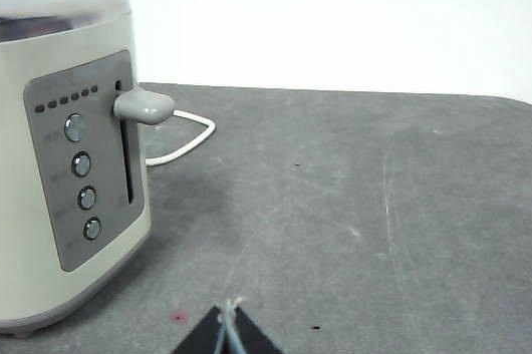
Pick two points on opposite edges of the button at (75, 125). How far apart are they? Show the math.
Actual span ≈ 1.4 cm
Edge pixels: (69, 138), (80, 115)
Span in the image = sqrt((80 - 69)^2 + (138 - 115)^2) = 25 px
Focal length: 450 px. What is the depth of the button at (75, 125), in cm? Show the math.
Distance = focal length * actual span / span in the image = 450 * 1.4 / 25 = 25.2 cm
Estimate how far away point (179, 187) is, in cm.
45.4
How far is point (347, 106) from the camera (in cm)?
67.3
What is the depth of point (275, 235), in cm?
38.6
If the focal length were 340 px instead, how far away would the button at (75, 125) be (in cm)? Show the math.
Distance = focal length * actual span / span in the image = 340 * 1.4 / 25 = 19.0 cm
